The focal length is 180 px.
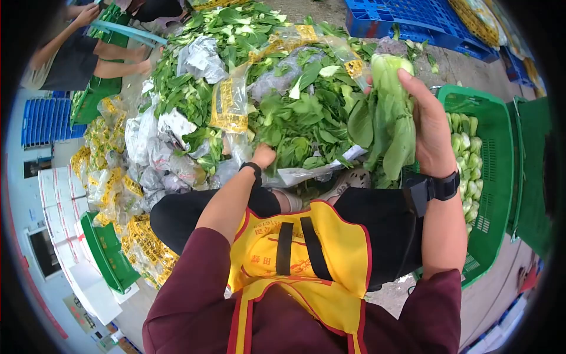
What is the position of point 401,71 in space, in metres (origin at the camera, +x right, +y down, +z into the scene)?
(0.130, -0.113, 0.139)

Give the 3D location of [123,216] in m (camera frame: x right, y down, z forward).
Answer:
(-0.957, 0.246, 0.775)

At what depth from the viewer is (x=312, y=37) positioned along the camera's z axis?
0.482m

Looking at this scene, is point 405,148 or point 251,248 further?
point 251,248

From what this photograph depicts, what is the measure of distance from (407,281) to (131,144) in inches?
66.95

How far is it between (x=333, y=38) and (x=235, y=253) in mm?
709

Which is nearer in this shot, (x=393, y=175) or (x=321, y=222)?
(x=393, y=175)

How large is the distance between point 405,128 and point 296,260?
334mm

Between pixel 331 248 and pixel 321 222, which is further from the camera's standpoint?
pixel 321 222

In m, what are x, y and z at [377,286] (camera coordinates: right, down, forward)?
(0.280, 0.319, 0.403)

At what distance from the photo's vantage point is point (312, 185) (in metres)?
0.715

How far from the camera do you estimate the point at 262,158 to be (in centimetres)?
55.7

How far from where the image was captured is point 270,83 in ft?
1.767

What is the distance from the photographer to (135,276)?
86.6 centimetres

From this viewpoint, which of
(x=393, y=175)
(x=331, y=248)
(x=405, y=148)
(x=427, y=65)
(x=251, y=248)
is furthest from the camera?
(x=427, y=65)

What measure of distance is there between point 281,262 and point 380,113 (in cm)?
35.1

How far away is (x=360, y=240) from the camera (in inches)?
13.92

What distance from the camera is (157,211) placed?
1.338 feet

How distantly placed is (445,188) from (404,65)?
16.3 centimetres

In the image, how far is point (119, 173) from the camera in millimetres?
749

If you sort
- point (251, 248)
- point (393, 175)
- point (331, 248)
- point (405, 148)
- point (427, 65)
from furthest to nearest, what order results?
point (427, 65) > point (251, 248) > point (331, 248) > point (393, 175) > point (405, 148)

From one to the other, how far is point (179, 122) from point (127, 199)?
65.2cm

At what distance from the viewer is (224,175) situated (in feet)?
2.022
